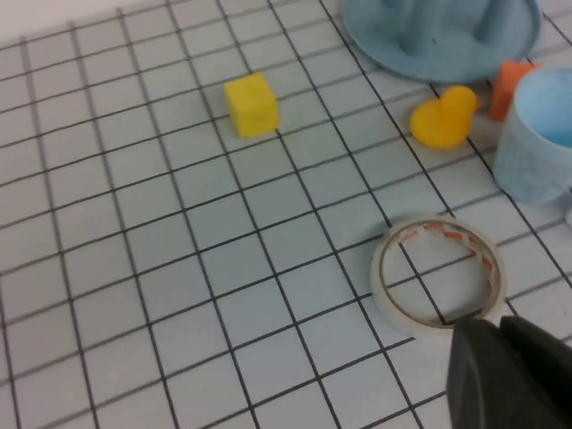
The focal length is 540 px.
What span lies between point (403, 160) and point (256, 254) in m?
0.151

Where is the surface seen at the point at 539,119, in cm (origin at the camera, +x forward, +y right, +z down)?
(42.4, 19.4, -7.8)

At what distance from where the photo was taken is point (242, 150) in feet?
1.547

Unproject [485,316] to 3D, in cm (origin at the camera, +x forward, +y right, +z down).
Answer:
(38.0, 13.8, 6.7)

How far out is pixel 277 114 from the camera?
0.490m

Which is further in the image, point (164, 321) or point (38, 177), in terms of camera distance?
point (38, 177)

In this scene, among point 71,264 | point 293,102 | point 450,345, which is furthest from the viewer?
point 293,102

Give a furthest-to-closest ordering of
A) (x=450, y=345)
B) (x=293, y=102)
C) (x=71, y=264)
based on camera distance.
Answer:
(x=293, y=102) > (x=71, y=264) > (x=450, y=345)

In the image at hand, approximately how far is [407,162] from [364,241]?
8.7cm

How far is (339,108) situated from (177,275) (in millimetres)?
210

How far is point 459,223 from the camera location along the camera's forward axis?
409 mm

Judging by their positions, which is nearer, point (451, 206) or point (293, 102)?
point (451, 206)

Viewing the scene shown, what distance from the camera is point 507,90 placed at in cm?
45.2

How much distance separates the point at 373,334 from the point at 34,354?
9.44 inches

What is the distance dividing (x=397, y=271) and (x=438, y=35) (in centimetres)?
26.5

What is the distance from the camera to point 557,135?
43.4cm

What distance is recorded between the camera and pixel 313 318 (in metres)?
0.393

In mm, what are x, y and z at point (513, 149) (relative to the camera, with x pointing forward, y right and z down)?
(410, 169, -53)

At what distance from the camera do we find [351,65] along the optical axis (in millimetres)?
521

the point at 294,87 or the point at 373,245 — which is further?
the point at 294,87

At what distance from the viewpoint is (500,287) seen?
0.385 m

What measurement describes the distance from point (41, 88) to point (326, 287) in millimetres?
332

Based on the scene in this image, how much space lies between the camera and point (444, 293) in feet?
1.310
